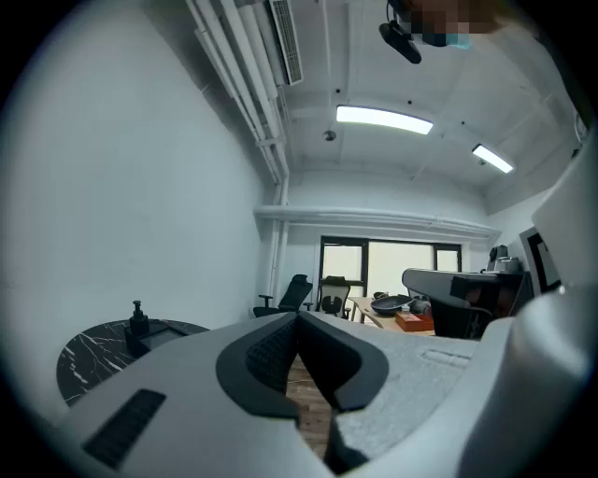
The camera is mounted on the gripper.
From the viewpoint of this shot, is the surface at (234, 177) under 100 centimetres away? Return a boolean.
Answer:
False
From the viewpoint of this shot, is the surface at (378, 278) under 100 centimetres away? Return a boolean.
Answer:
False
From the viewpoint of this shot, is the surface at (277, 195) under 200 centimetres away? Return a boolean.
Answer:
False
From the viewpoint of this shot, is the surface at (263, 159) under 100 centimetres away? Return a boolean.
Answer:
False
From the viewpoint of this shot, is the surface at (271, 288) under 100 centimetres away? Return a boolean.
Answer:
False
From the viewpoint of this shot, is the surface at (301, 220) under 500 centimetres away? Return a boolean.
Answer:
True
